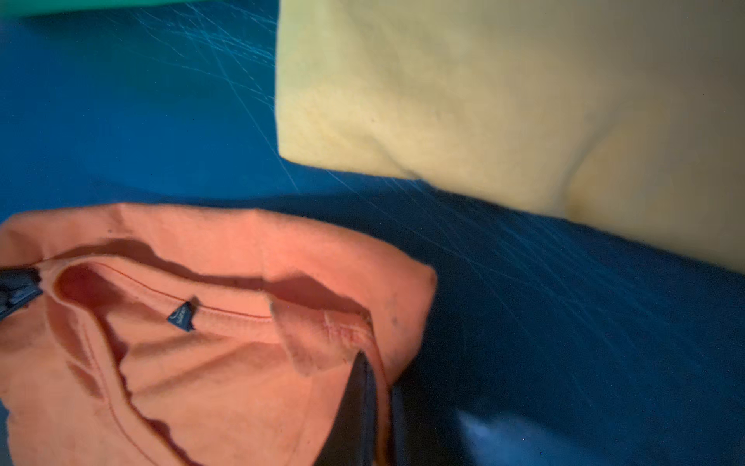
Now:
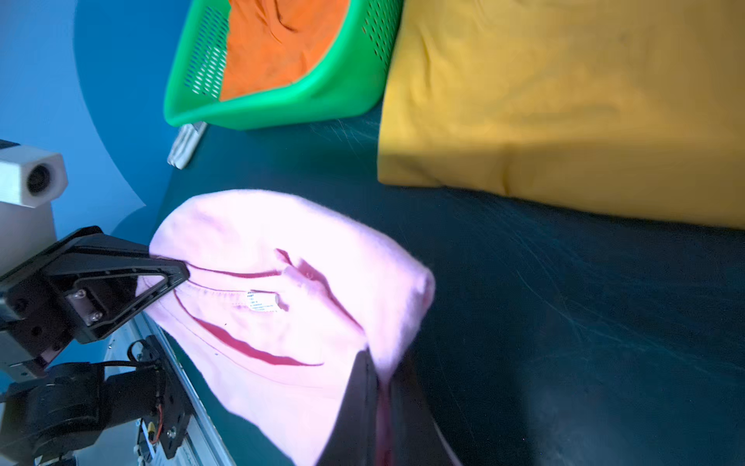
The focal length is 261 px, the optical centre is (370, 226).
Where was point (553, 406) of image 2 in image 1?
out of view
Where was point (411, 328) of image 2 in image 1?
moved
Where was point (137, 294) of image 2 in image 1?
moved
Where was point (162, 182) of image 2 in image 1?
out of view
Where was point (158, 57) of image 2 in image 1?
out of view
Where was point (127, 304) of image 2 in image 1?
moved
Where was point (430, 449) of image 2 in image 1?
on the gripper
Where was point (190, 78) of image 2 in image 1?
out of view
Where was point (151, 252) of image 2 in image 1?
out of view
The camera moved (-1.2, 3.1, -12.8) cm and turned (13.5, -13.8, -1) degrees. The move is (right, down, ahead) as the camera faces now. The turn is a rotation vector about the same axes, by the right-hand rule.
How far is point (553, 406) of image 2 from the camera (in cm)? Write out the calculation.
Match in image 1: out of view, so can't triangulate
Estimated depth ~ 15.6 cm
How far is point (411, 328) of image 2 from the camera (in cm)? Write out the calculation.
Match in image 1: it moved, so can't triangulate
Estimated depth ~ 8.6 cm
